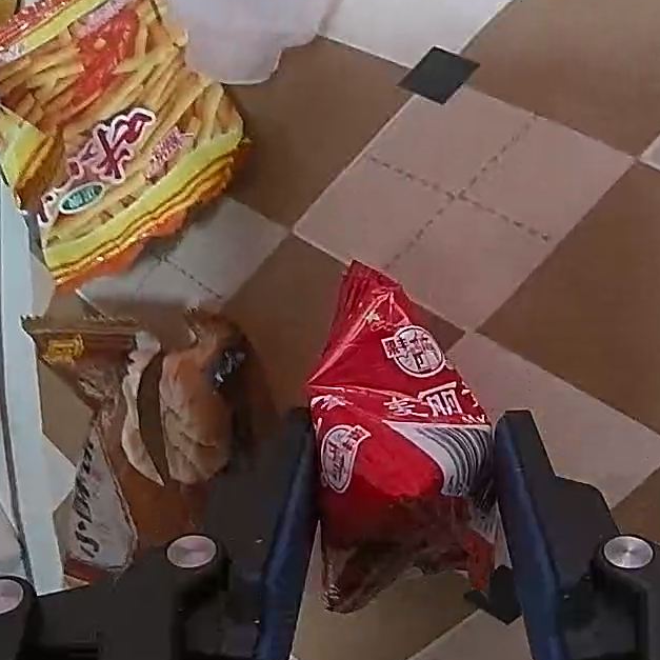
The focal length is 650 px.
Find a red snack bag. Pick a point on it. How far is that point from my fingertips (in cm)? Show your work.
Where the fingertips would meet: at (412, 440), depth ~ 12.9 cm
Red snack bag: at (398, 391), depth ~ 11.2 cm
Ahead = object depth - fingertip depth = 11.2 - 12.9 = -1.7 cm
Right of the fingertips ~ -0.3 cm
Down from the fingertips ~ -1.4 cm
Straight-line distance = sqrt(ahead**2 + right**2 + down**2) = sqrt((-1.7)**2 + (-0.3)**2 + (-1.4)**2) = 2.2 cm
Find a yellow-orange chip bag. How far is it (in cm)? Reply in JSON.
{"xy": [108, 117], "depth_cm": 16.7}
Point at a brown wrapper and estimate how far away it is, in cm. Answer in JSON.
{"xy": [140, 422], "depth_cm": 13.6}
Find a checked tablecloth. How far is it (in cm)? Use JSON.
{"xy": [624, 75], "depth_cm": 13.2}
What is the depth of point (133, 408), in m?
0.14
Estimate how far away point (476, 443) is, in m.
0.11
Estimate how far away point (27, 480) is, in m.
0.18
